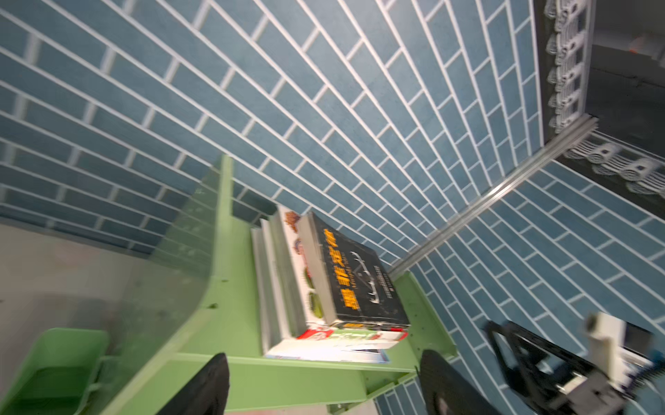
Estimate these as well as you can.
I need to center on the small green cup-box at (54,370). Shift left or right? Left, judging by the image.
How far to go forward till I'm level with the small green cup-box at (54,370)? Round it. About 0.14 meters, forward only.
